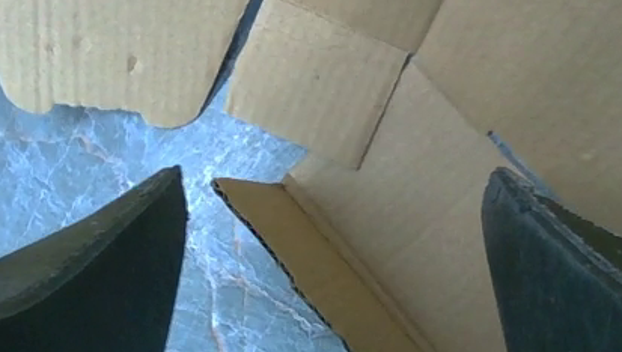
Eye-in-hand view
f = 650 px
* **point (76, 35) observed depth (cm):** 19.8
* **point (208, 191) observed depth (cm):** 20.0
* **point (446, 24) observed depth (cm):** 16.5
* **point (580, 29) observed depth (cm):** 13.4
